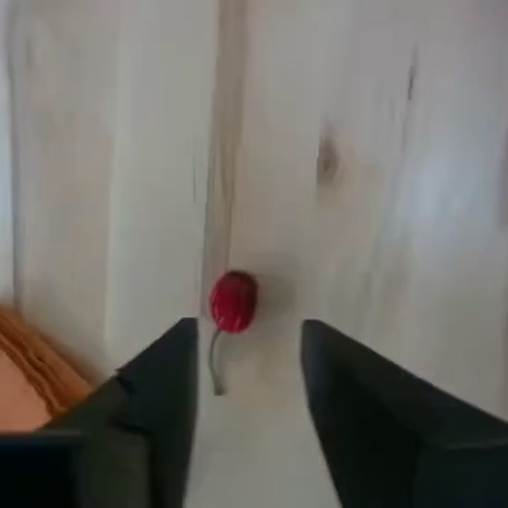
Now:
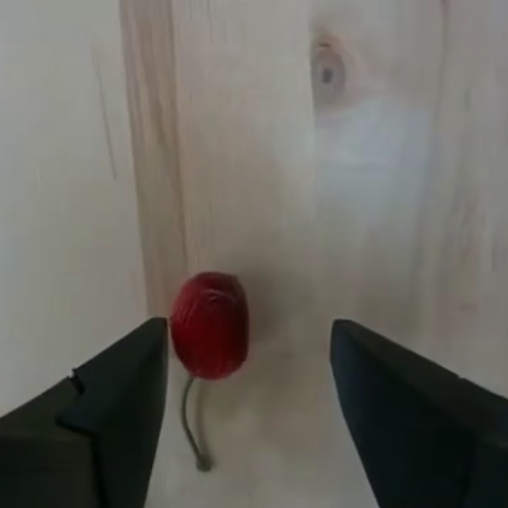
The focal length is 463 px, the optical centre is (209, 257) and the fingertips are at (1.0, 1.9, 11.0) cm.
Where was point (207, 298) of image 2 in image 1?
[233, 287]
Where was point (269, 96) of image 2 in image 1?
[291, 172]
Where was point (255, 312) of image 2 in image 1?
[262, 296]
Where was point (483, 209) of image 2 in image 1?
[415, 255]
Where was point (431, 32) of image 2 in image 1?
[395, 148]
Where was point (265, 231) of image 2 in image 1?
[277, 248]
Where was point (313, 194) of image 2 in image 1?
[310, 233]
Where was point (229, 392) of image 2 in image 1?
[242, 344]
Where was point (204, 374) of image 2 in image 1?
[227, 329]
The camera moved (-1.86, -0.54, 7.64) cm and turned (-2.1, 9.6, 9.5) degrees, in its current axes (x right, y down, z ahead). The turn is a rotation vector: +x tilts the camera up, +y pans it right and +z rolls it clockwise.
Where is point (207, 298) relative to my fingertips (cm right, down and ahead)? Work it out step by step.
Match in image 1: (233, 287)
Lens distortion: small
Without the rotation = (233, 287) rotated by (2.1, -9.6, -9.5) degrees = (159, 272)
Disparity in x = 159 - 207 = -48 px
Pixels from centre = 159 - 209 = -50 px
Depth = (focal length * move right - pixels from centre * move ahead) / disparity = (463 * (-1.86) - (-50) * 7.64) / (-48) = (-861.18 - (-382)) / (-48) = -479.18 / (-48) = 10.0 cm
Right of the camera = (x - centre x) * depth / focal length = (207 - 209) * 10.0 / 463 = 0.0 cm
Down from the camera = (y - centre y) * depth / focal length = (298 - 257) * 10.0 / 463 = 0.9 cm
Offset = (right, down, depth) - fingertips = (0.0, 0.9, 10.0) - (1.0, 1.9, 11.0) = (-1.0, -1.0, -1.0) cm
Is that point where the fingertips would close? maybe
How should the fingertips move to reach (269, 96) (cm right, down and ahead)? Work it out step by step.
Match in image 1: (291, 172)
Lens distortion: small
Without the rotation = (291, 172) rotated by (2.1, -9.6, -9.5) degrees = (197, 150)
Disparity in x = 197 - 269 = -72 px
Pixels from centre = 197 - 209 = -12 px
Depth = (focal length * move right - pixels from centre * move ahead) / disparity = (463 * (-1.86) - (-12) * 7.64) / (-72) = (-861.18 - (-91.68)) / (-72) = -769.5 / (-72) = 10.7 cm
Right of the camera = (x - centre x) * depth / focal length = (269 - 209) * 10.7 / 463 = 1.4 cm
Down from the camera = (y - centre y) * depth / focal length = (96 - 257) * 10.7 / 463 = -3.7 cm
Offset = (right, down, depth) - fingertips = (1.4, -3.7, 10.7) - (1.0, 1.9, 11.0) = (0.4, -5.6, -0.3) cm
Is that point where the fingertips would close? no
